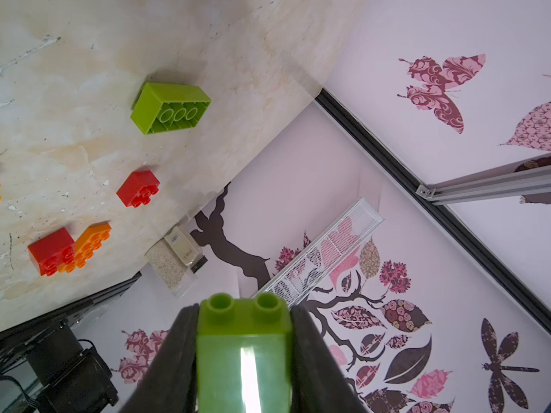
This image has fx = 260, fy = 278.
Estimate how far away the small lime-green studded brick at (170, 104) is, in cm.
20.3
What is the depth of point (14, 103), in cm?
13.4
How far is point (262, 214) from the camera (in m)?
0.780
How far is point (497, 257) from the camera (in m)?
0.715
